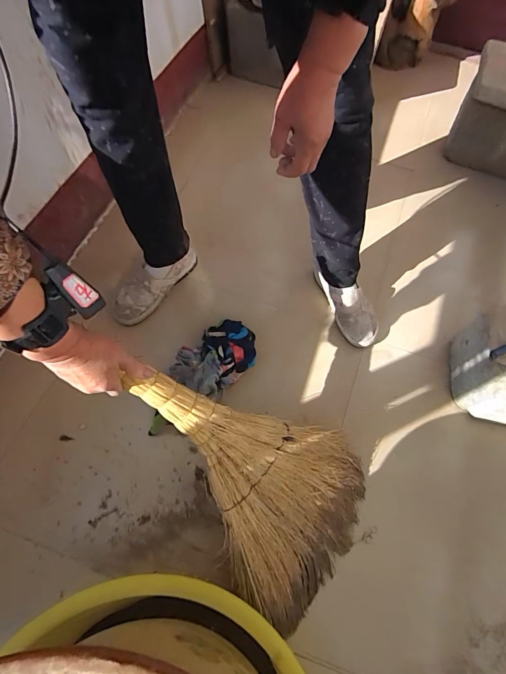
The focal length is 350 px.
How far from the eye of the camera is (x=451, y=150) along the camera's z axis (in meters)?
1.026

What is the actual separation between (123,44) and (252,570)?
785mm

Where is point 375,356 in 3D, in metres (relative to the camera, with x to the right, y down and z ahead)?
(0.286, 0.044, 0.772)

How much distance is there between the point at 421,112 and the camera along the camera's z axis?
1156mm

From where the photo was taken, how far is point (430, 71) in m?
1.291

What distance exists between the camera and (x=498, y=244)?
1.017 meters

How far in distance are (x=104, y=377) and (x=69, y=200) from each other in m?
0.641

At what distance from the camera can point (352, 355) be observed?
0.776m

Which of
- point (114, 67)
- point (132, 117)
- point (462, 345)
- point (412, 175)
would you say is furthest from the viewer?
point (412, 175)

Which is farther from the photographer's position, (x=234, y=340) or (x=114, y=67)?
(x=234, y=340)

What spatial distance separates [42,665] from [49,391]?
0.546m

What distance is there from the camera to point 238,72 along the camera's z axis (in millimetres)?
1211

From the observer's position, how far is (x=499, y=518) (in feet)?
2.107

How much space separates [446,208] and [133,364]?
1.022 metres

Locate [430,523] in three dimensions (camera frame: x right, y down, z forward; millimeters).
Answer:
(398, 416, 732)

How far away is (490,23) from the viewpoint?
115.3cm

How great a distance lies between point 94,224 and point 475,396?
0.969 meters

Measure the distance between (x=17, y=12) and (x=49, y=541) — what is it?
2.900 ft

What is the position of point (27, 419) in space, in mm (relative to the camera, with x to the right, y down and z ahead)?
(-437, 165, 736)

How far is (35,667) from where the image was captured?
284mm

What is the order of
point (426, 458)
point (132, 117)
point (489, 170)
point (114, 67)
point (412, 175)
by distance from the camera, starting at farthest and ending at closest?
point (412, 175) → point (489, 170) → point (426, 458) → point (132, 117) → point (114, 67)

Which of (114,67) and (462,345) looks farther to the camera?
(462,345)

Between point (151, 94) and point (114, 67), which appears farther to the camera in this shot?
point (151, 94)
